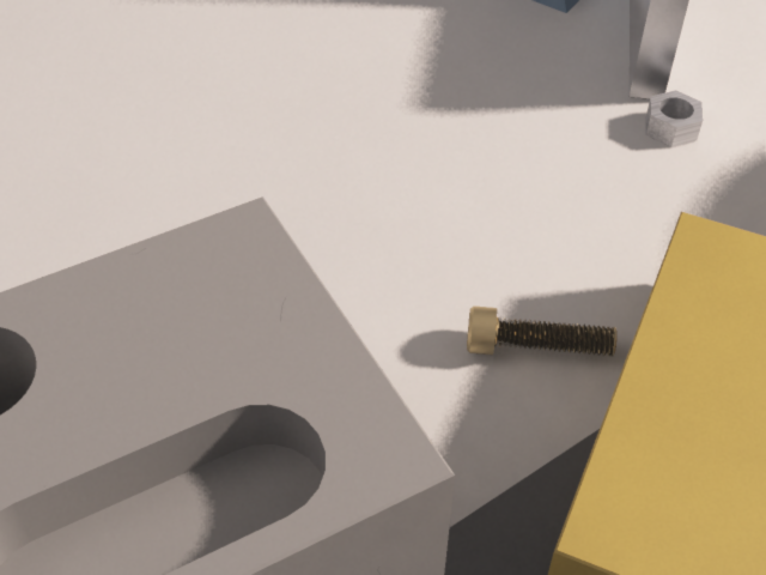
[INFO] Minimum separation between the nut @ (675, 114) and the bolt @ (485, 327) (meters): 0.085 m
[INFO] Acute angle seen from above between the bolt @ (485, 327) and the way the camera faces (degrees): 84°
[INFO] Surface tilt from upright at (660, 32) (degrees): 0°
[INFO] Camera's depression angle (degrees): 49°
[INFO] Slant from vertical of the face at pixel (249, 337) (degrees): 90°
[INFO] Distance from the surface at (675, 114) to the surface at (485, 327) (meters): 0.119 m
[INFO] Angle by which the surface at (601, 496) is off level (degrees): 0°
